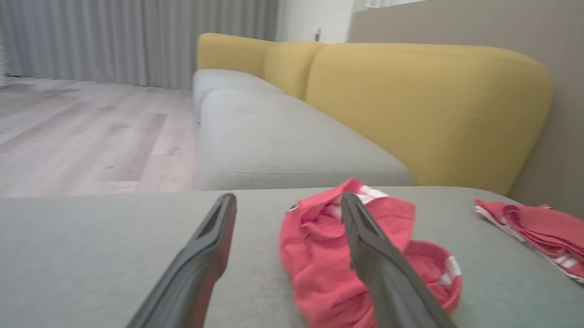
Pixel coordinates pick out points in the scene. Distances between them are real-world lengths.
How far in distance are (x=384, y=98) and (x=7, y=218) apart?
989 millimetres

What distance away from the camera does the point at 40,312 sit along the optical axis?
0.18 metres

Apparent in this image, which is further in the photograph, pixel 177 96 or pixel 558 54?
pixel 177 96

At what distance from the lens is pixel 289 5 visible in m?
3.00

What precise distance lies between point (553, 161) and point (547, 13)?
16.87 inches

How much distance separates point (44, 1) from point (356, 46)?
11.143ft

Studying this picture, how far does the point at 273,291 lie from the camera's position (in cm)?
23.0

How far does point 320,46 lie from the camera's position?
64.67 inches

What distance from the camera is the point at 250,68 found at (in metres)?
2.69

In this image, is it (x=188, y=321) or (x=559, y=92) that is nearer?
(x=188, y=321)

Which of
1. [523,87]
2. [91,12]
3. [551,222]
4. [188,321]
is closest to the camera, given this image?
[188,321]

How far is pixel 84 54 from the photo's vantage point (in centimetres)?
293.4

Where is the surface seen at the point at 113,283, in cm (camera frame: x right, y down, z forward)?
(-15.4, 10.3, 21.4)

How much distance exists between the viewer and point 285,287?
23.5 cm

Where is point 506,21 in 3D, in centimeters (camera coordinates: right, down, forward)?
(69.9, -46.6, 86.8)

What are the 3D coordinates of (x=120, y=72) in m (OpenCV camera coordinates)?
(-2.021, -1.085, 3.097)

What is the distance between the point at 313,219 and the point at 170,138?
5.425 feet

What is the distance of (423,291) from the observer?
0.06 meters

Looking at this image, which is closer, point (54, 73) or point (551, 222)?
point (551, 222)

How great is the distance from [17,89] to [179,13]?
178.3 centimetres

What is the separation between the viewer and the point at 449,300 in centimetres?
21.1

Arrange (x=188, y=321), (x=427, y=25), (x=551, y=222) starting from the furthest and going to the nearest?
(x=427, y=25), (x=551, y=222), (x=188, y=321)

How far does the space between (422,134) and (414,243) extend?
62.0cm
